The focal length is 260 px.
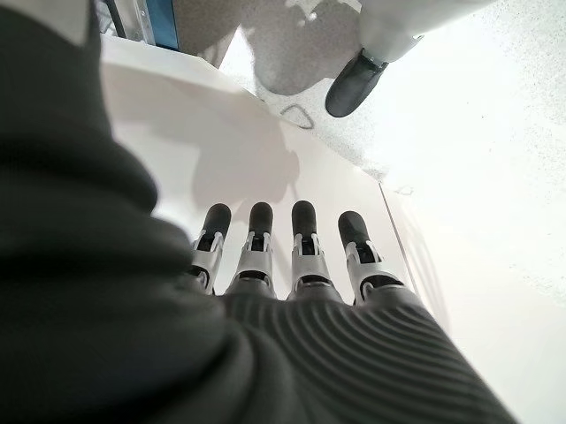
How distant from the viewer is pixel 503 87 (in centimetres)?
43.4

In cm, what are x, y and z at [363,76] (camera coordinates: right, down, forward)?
(18.4, -24.4, 47.0)

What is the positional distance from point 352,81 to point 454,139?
21.1cm

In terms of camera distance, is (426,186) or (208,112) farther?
(426,186)

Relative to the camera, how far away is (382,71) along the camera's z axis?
46.7cm

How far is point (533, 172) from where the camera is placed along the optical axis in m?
0.463

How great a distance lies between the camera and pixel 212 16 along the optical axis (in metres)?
0.516

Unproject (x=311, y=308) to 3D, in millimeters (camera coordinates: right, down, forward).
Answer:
(14, 25, 71)

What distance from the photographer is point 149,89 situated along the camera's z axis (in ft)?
0.869

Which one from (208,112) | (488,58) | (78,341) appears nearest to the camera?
(78,341)

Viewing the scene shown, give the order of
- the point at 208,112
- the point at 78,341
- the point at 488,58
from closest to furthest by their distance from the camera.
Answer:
1. the point at 78,341
2. the point at 208,112
3. the point at 488,58

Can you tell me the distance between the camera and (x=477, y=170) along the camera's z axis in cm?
48.5

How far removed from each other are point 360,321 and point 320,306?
1.0 centimetres

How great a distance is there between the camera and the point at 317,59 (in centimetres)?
49.4

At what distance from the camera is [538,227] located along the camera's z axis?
48.8cm

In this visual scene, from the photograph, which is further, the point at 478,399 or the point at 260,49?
the point at 260,49

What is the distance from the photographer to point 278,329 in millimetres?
65

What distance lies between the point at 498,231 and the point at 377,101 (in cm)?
34.4

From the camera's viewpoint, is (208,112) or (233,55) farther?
(233,55)

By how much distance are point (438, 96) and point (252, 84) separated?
0.339m

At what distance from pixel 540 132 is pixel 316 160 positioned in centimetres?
41.0

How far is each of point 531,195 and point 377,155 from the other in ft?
0.913

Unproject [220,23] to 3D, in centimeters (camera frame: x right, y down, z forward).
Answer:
(-7.6, -37.2, 51.6)
